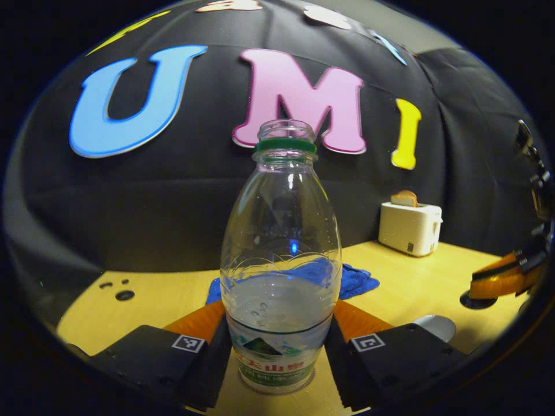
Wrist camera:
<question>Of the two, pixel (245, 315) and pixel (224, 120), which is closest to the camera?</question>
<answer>pixel (245, 315)</answer>
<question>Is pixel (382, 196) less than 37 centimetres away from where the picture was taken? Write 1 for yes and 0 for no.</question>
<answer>0</answer>
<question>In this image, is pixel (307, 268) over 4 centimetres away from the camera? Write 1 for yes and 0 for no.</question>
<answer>1</answer>
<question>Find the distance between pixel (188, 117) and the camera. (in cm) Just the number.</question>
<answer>29.2</answer>
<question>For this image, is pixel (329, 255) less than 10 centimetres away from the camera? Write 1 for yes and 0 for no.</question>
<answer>1</answer>
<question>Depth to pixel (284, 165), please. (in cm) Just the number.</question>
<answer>8.8</answer>
